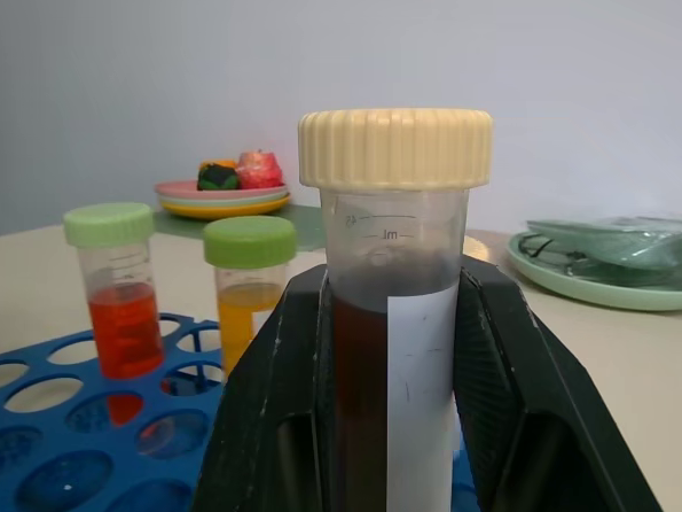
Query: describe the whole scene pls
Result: Black gripper jaws are closed around a tube with a cream cap and a white label. To the left, two green-capped tubes with red and yellow-orange liquid stand in a blue rack. Behind them are stacked colorful plates with colorful items on top, and a pale green plate holding something in clear plastic sits on the right.
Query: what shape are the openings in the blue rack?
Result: They're round holes.
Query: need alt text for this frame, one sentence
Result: A gripper holds a capped plastic tube of dark liquid above a table, with a blue rack and other tubes nearby.
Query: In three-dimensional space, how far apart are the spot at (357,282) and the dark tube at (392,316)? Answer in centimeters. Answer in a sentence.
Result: In the real scene, the spot at (357,282) and the dark tube at (392,316) are separated by 0.8 cm, point to point.
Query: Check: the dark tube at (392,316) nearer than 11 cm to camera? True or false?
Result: True
